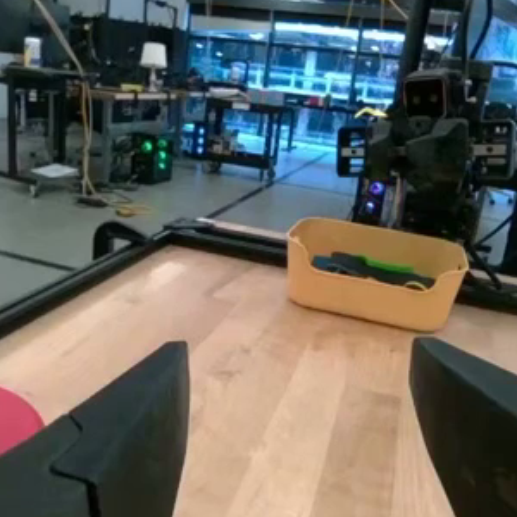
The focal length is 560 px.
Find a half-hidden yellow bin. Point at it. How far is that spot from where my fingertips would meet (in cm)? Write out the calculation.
Where the fingertips would meet: at (297, 356), depth ≈ 11.0 cm
Half-hidden yellow bin: at (407, 307), depth ≈ 60.4 cm
Forward = object depth - fingertip depth = 60.4 - 11.0 = 49.4 cm
Right of the fingertips ≈ 16.5 cm
Down from the fingertips ≈ 3.4 cm
Straight-line distance = √(forward² + right² + down²) = √(49.4² + 16.5² + 3.4²) = 52.2 cm
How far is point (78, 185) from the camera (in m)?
4.846
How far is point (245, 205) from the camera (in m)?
4.367
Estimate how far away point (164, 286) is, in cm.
66.2
